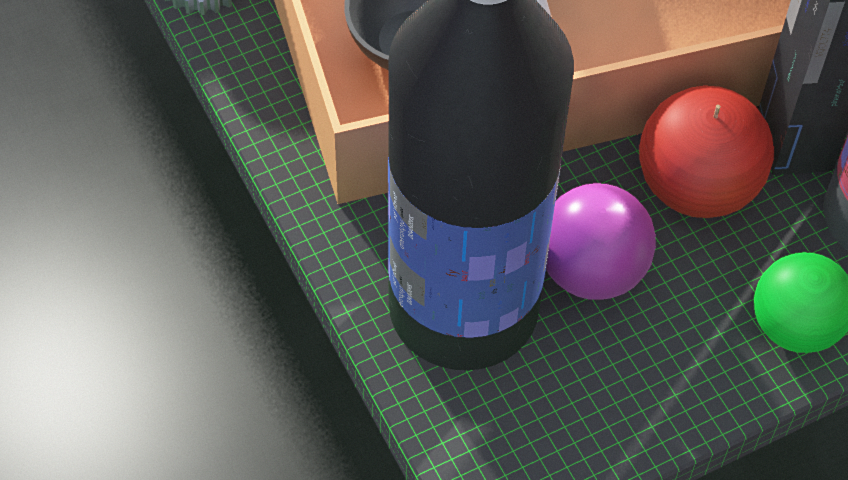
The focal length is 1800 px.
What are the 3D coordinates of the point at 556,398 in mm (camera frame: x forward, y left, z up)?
(1021, -75, -90)

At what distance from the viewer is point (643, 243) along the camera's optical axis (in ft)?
3.32

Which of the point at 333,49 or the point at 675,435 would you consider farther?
the point at 333,49

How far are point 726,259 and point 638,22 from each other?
17.9 cm

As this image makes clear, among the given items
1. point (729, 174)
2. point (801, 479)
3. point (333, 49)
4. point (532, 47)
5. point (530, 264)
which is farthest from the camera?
point (801, 479)

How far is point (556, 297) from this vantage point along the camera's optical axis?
1.05 m

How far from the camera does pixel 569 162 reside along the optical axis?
1104 mm

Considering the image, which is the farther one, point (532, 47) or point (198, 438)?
point (198, 438)

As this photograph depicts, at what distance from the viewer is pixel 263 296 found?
6.522 feet

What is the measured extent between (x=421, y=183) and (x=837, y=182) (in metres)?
0.30

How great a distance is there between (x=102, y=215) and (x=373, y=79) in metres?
0.97

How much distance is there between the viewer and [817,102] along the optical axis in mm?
1038

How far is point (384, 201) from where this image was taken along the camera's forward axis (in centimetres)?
108.7

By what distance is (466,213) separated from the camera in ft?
2.90

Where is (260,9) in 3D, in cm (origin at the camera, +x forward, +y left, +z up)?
(116.2, 10.5, 14.8)

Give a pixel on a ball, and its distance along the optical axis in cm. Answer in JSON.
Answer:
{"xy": [599, 242], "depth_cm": 100.3}

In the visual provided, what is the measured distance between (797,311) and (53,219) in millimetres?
1213

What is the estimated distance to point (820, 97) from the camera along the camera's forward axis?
3.392 feet
